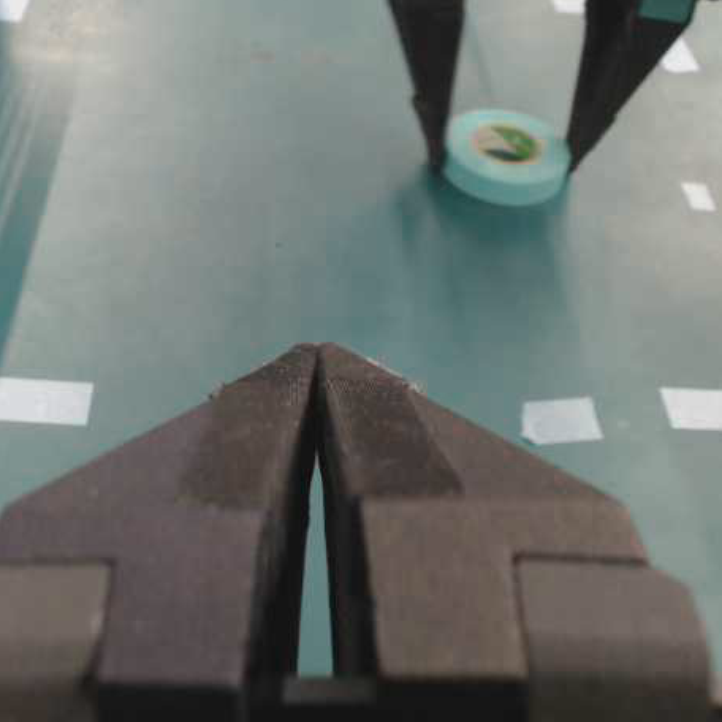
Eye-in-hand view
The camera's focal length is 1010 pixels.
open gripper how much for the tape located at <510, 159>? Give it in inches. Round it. 2 inches
